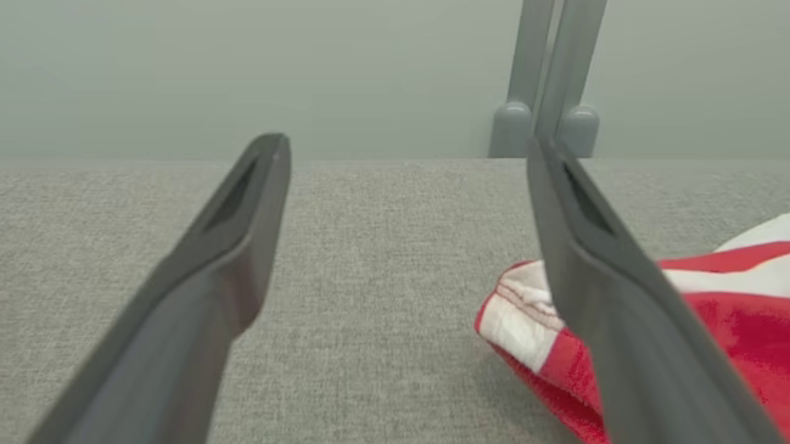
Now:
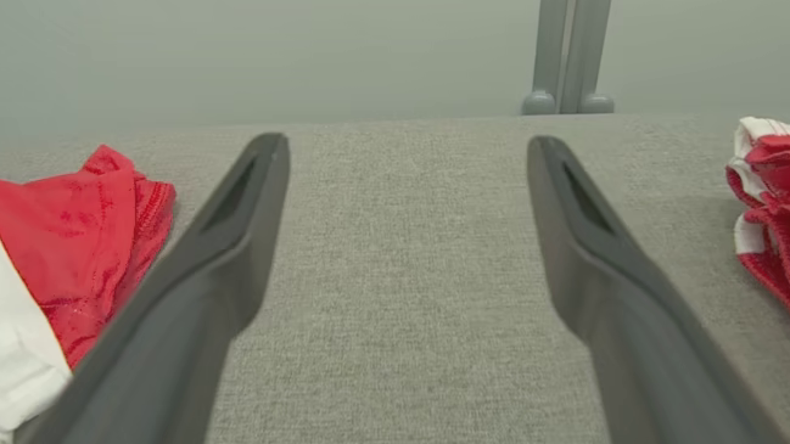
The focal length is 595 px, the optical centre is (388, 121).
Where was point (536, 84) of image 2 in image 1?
[511, 93]
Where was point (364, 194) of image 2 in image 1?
[281, 316]
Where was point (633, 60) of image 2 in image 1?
[625, 70]
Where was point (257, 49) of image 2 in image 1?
[174, 37]
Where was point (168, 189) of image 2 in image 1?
out of view
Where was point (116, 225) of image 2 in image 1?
out of view
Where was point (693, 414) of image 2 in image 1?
on the gripper
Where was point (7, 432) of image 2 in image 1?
out of view
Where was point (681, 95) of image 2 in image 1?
[674, 112]
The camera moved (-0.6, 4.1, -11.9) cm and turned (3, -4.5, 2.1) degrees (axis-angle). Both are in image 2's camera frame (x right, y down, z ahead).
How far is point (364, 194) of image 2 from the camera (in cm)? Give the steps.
Match in image 1: (281, 316)
Lens distortion: small
With the camera's turn undone = (281, 316) rotated by (-3, 4.5, -2.1) degrees = (335, 352)
Shift in y = 352 - 194 = 158 px
Pixels from centre = 352 - 121 = 231 px
Depth = (focal length · move down - pixels from centre · move ahead) / shift = (595 · 4.1 - 231 · (-11.9)) / 158 = (2439.5 - (-2748.9)) / 158 = 5188.4 / 158 = 32.8 cm
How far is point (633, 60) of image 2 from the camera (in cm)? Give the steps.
Match in image 1: (625, 70)
Lens distortion: small
With the camera's turn undone = (625, 70) rotated by (-3, 4.5, -2.1) degrees = (678, 90)
Shift in x = 678 - 633 = 45 px
Pixels from centre = 678 - 388 = 290 px
Depth = (focal length · move right - pixels from centre · move ahead) / shift = (595 · (-0.6) - 290 · (-11.9)) / 45 = (-357 - (-3451)) / 45 = 3094 / 45 = 68.8 cm
